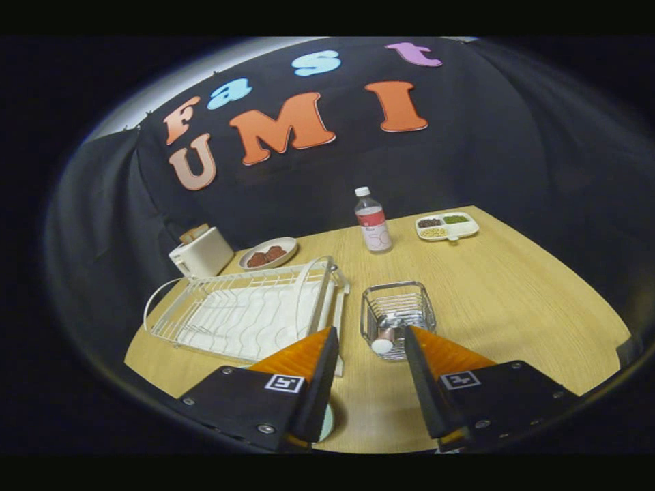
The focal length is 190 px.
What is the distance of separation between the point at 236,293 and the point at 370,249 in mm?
356

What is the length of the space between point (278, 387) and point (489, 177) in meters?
0.882

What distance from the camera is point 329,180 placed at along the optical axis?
657 mm

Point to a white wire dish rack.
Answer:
(246, 310)

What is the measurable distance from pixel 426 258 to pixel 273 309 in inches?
13.23

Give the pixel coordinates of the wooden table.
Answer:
(519, 300)

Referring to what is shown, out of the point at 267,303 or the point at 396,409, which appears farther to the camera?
the point at 267,303

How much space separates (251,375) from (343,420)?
0.541 feet

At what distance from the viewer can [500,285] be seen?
0.230 m

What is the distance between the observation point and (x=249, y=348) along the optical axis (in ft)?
0.908

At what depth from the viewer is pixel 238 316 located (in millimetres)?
363

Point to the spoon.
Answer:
[385, 341]

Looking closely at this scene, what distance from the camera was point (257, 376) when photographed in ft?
0.232

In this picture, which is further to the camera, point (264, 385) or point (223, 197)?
point (223, 197)

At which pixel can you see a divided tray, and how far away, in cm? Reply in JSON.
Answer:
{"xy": [446, 226], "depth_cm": 45.4}

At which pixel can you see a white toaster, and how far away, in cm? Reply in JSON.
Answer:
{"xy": [202, 251], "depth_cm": 53.4}

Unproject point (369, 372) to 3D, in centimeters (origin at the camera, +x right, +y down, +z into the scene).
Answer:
(5.0, 15.8, 19.7)

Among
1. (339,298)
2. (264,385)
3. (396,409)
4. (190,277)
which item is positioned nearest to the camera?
(264,385)

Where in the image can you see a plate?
(329, 423)

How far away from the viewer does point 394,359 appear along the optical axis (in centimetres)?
19.8

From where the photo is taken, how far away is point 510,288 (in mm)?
214

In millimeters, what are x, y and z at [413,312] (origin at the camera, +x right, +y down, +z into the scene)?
(129, 99, 253)

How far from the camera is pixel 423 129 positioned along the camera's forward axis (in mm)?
526
